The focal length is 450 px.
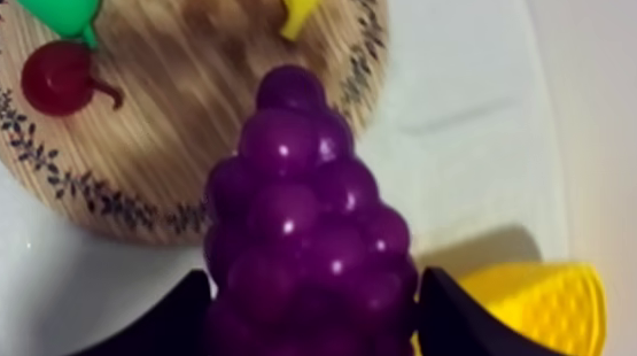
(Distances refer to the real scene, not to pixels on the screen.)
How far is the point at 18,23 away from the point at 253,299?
0.26 m

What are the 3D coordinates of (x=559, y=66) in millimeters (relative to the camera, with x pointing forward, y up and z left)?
(396, 115, -244)

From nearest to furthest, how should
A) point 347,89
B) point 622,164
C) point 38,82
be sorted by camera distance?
point 38,82, point 347,89, point 622,164

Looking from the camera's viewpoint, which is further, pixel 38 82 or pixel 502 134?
pixel 502 134

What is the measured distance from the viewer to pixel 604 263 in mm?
408

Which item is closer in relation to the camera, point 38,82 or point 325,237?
point 325,237

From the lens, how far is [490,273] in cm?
33.7

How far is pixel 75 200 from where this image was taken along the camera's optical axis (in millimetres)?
254

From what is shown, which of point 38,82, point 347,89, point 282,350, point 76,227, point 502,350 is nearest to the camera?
point 502,350

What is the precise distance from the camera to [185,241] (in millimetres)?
281

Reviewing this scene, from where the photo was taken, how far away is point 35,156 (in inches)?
9.58

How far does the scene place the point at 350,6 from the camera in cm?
31.7

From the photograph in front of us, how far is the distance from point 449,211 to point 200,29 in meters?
0.25

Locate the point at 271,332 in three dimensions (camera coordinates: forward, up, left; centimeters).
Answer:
(10.2, -3.7, 1.1)

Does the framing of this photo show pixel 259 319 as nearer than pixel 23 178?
Yes

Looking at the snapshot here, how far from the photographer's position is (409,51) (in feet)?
1.14

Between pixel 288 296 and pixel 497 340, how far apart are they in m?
0.05

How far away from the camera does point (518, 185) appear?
0.40 m

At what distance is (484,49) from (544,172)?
0.14 m

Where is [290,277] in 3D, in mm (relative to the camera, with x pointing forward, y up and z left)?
(102, -23, 6)

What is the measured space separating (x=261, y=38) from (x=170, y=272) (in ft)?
0.57

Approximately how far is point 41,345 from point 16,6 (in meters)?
0.23

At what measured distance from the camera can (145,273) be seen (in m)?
0.28
